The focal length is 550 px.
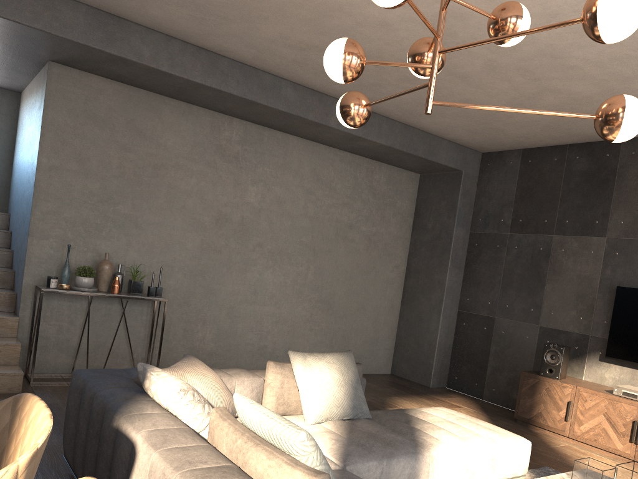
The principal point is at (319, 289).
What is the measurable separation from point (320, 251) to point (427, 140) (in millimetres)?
1807

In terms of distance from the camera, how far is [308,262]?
6569 millimetres

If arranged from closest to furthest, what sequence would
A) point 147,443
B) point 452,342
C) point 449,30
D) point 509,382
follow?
point 147,443 → point 449,30 → point 509,382 → point 452,342

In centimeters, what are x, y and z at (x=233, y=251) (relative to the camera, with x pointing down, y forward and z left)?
(-42, 597, 93)

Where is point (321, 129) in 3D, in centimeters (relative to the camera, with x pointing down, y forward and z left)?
(-169, 578, -2)

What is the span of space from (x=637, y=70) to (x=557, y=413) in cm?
312

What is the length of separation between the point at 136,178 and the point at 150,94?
2.65ft

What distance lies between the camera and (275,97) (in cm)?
521

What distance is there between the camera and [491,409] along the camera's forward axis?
20.5ft

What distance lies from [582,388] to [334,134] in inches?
140

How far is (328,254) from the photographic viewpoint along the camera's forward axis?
6723mm

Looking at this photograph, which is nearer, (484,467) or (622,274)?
(484,467)

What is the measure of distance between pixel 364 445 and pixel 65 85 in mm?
4031

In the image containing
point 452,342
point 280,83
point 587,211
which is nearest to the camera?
point 280,83

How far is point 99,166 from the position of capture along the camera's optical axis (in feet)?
16.6

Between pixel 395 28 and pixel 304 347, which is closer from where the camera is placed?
pixel 395 28

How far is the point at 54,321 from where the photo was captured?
501 centimetres

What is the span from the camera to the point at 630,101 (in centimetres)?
219

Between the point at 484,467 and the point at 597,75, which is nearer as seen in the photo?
the point at 484,467

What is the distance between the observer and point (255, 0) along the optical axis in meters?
3.74

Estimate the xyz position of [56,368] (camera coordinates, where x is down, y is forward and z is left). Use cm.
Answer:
(73, 507, 242)

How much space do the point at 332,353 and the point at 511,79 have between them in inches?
107

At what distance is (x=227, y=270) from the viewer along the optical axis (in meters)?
5.96
